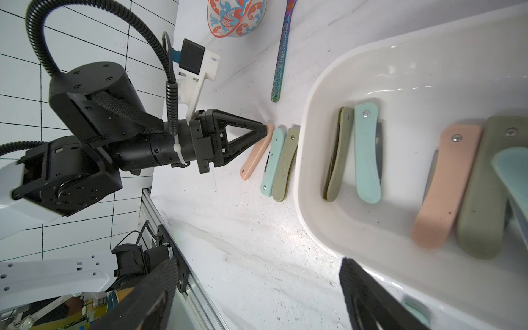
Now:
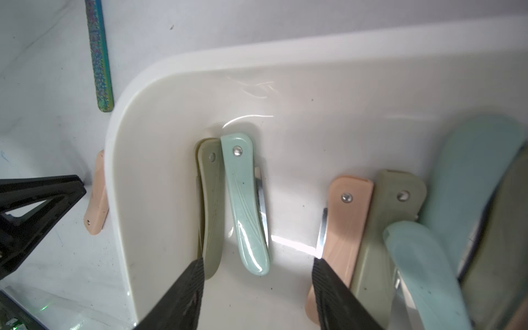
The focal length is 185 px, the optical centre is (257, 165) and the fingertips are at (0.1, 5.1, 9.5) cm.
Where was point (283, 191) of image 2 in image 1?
[398, 141]
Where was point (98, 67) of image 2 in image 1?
[277, 77]
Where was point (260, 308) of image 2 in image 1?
[368, 232]
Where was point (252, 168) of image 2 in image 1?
[376, 124]
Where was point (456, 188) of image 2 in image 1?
out of view
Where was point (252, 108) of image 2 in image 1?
[382, 85]
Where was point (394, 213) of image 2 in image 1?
[502, 145]
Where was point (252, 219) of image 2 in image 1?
[371, 159]
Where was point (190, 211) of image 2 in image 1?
[326, 150]
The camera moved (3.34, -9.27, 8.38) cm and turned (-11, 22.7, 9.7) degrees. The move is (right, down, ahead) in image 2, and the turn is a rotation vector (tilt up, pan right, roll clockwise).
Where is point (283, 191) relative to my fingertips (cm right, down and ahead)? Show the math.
Match in image 1: (398, 141)
Lens distortion: small
With the camera's turn undone = (398, 141) rotated by (11, -22.7, -9.7) degrees = (302, 96)
Parallax in y = 96 - 191 = -95 px
Pixels from centre = 96 - 165 = -69 px
Depth = (focal length · move down - pixels from centre · move ahead) / parallax = (185 · (-9.27) - (-69) · 8.38) / (-95) = (-1714.95 - (-578.22)) / (-95) = -1136.73 / (-95) = 12.0 cm
Right of the camera = (x - centre x) · depth / focal length = (283 - 257) · 12.0 / 185 = 1.7 cm
Down from the camera = (y - centre y) · depth / focal length = (191 - 165) · 12.0 / 185 = 1.7 cm
Offset = (right, down, depth) - fingertips = (1.7, 1.7, 12.0) - (0.1, 5.1, 9.5) = (1.6, -3.4, 2.5) cm
Between the fingers? no
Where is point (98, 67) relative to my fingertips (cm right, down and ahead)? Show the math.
Match in image 1: (277, 77)
Lens distortion: small
With the camera's turn undone = (277, 77) rotated by (11, -22.7, -9.7) degrees = (178, 25)
Parallax in x = 178 - 98 = 80 px
Pixels from centre = 178 - 257 = -79 px
Depth = (focal length · move right - pixels from centre · move ahead) / parallax = (185 · 3.34 - (-79) · 8.38) / 80 = (617.9 - (-662.02)) / 80 = 1279.92 / 80 = 16.0 cm
Right of the camera ≈ -13.8 cm
Down from the camera ≈ -7.9 cm
Offset = (right, down, depth) - fingertips = (-13.8, -7.9, 16.0) - (0.1, 5.1, 9.5) = (-13.9, -13.0, 6.5) cm
Between the fingers? no
